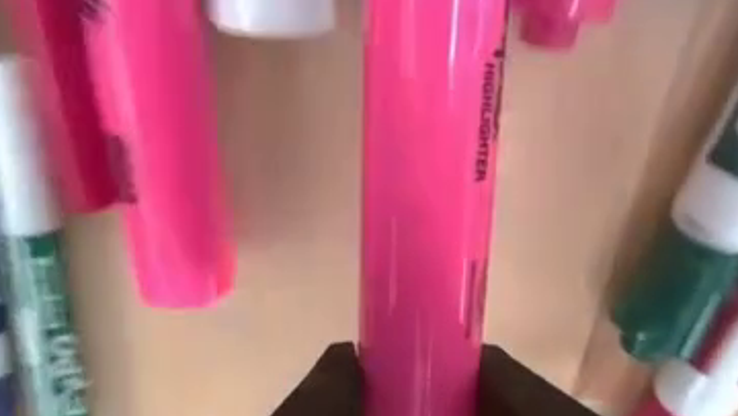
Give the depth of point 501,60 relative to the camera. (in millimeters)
82 millimeters
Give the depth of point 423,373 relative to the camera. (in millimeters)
89 millimeters
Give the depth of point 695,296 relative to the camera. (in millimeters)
125 millimeters
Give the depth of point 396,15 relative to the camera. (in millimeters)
79 millimeters
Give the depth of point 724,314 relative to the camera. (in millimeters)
130 millimeters
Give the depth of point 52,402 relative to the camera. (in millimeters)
129 millimeters
